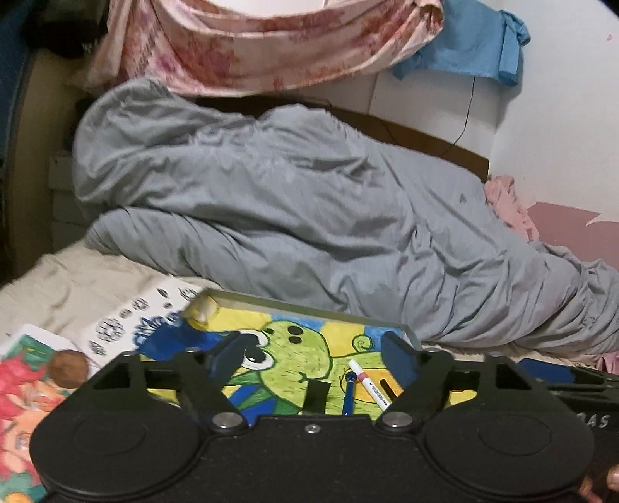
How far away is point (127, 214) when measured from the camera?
0.540 m

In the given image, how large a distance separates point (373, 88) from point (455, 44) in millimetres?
527

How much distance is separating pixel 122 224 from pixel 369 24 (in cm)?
123.4

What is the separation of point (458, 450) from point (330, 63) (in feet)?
4.153

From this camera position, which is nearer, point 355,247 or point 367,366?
point 367,366

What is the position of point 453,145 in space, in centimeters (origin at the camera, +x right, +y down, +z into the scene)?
(68.9, -59.5, 121.8)

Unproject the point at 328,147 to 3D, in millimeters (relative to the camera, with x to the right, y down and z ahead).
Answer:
(36, -295, 677)

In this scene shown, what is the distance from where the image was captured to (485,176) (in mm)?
1262

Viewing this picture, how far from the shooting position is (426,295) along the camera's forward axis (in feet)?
1.591

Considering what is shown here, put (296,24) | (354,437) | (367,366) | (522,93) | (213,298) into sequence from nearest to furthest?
1. (354,437)
2. (367,366)
3. (213,298)
4. (296,24)
5. (522,93)

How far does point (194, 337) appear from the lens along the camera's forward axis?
1.212 feet

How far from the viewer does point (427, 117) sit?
47.17 inches

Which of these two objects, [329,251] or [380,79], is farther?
[380,79]

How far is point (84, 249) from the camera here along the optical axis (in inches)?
20.58

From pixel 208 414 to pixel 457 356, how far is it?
51.6 cm

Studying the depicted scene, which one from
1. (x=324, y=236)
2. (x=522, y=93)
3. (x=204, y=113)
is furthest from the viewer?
(x=522, y=93)

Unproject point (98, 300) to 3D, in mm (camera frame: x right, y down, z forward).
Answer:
(-356, 56, 380)

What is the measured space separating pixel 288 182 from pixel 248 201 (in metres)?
0.084

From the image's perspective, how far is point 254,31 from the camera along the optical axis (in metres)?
0.799

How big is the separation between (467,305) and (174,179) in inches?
25.35

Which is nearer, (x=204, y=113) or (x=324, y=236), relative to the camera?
(x=324, y=236)

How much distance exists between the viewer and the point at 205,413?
60 mm

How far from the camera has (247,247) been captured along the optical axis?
0.512 meters
